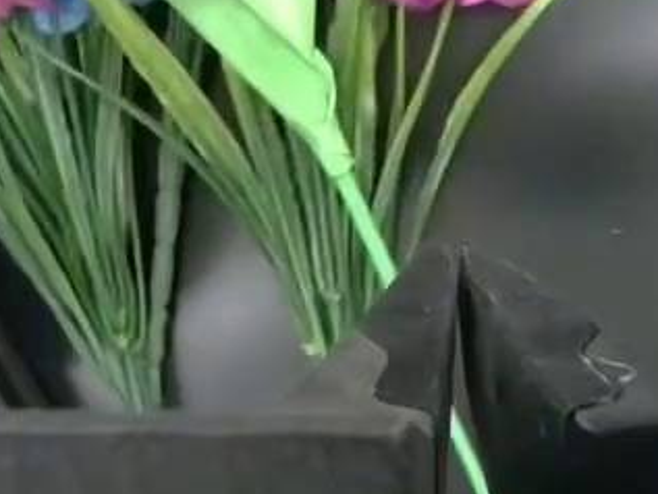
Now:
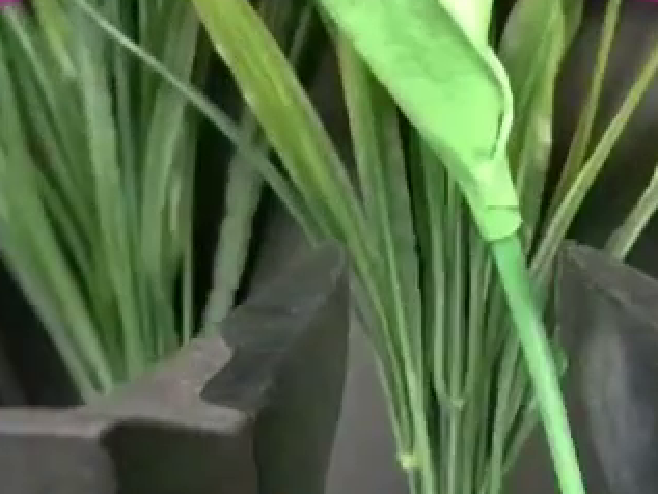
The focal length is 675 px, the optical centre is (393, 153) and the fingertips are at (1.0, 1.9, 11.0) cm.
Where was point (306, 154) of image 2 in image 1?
[209, 136]
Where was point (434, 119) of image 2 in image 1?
[283, 101]
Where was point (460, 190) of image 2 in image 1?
[309, 146]
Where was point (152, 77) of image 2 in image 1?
[93, 95]
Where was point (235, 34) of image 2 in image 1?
[147, 58]
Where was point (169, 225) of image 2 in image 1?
[117, 202]
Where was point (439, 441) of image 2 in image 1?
[328, 328]
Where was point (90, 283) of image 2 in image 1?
[62, 252]
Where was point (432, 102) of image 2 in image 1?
[280, 90]
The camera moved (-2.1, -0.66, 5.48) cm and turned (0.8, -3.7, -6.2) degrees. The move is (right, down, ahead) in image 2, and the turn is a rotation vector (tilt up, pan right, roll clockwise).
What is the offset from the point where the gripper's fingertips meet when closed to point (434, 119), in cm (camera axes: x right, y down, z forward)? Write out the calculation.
In image 1: (283, 101)
Lens distortion: small
Without the rotation = (283, 101) rotated by (-0.8, 3.7, 6.2) degrees = (333, 102)
Parallax in x = 333 − 434 = -101 px
Pixels from centre = 333 − 393 = -60 px
Depth = (focal length × move right − pixels from centre × move ahead) / parallax = (675 × (-2.1) − (-60) × 5.48) / (-101) = (-1417.5 − (-328.8)) / (-101) = -1088.7 / (-101) = 10.8 cm
Right of the camera = (x − centre x) × depth / focal length = (434 − 393) × 10.8 / 675 = 0.7 cm
Down from the camera = (y − centre y) × depth / focal length = (119 − 153) × 10.8 / 675 = -0.5 cm
Offset = (right, down, depth) − fingertips = (0.7, -0.5, 10.8) − (1.0, 1.9, 11.0) = (-0.3, -2.4, -0.2) cm
Would the fingertips close on that exact spot? no
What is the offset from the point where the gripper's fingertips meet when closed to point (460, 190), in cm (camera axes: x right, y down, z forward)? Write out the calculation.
In image 1: (309, 146)
Lens distortion: small
Without the rotation = (309, 146) rotated by (-0.8, 3.7, 6.2) degrees = (354, 149)
Parallax in x = 354 − 460 = -106 px
Pixels from centre = 354 − 393 = -39 px
Depth = (focal length × move right − pixels from centre × move ahead) / parallax = (675 × (-2.1) − (-39) × 5.48) / (-106) = (-1417.5 − (-213.72)) / (-106) = -1203.78 / (-106) = 11.4 cm
Right of the camera = (x − centre x) × depth / focal length = (460 − 393) × 11.4 / 675 = 1.1 cm
Down from the camera = (y − centre y) × depth / focal length = (190 − 153) × 11.4 / 675 = 0.6 cm
Offset = (right, down, depth) − fingertips = (1.1, 0.6, 11.4) − (1.0, 1.9, 11.0) = (0.1, -1.3, 0.4) cm
Would the fingertips close on that exact spot? maybe
